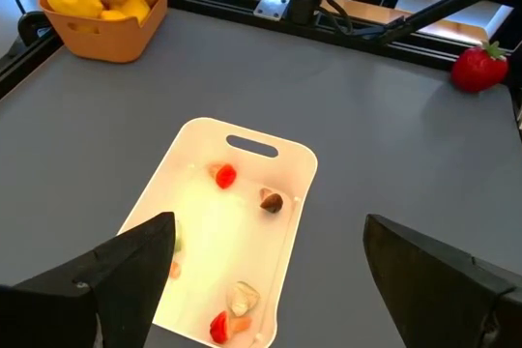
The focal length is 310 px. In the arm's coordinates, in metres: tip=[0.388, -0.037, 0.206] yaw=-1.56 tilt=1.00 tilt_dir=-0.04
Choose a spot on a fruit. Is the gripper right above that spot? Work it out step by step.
Fruit: at (225, 327)
Where the gripper would land: (233, 337)
Offset right in the picture ≈ -0.006 m
Offset up in the picture ≈ 0.007 m
Picture right, in the arm's axes = (cos(yaw), sin(yaw)) = (cos(-1.56), sin(-1.56)) = (0.011, -1.000)
Picture up, in the arm's axes = (-sin(yaw), cos(yaw)) = (1.000, 0.011)
Move = offset right · picture right + offset up · picture up = -0.006 · (0.011, -1.000) + 0.007 · (1.000, 0.011) = (0.007, 0.006) m
Target = tip + move = (0.388, -0.037) + (0.007, 0.006) = (0.395, -0.031) m
Length of the move = √(0.007² + 0.006²) = 0.009 m
Lined up (within 0.02 m)? 0.009 < 0.02, so yes
